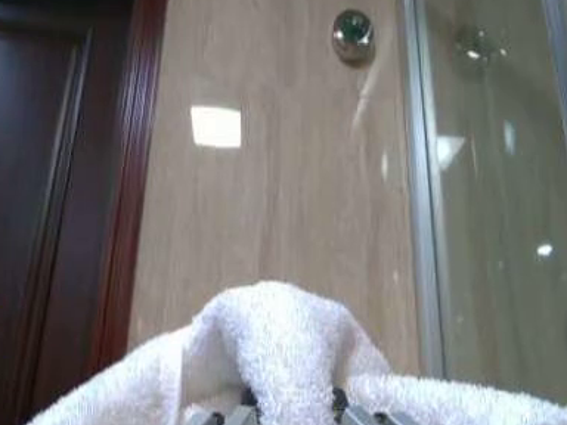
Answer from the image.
Q: distance between the spot at pixel 0,146 and the spot at pixel 210,205? Measure in millimeters. Answer: 530 mm
Along the viewing direction, how far away is the spot at pixel 290,53? Measure in millimeters. Answer: 1172 mm
So how far away from us is the spot at pixel 120,146 in this picture? Measure in millimeters. Answer: 997 mm
Give the depth of the spot at pixel 331,34 relative to the camera. Measure in millimeters. Answer: 1213 mm
please estimate depth for the spot at pixel 256,45
Measure in millimeters. Answer: 1168 mm
Between the spot at pixel 256,45 and the spot at pixel 290,53, what's the distance? Measure in millimeters. Answer: 83 mm
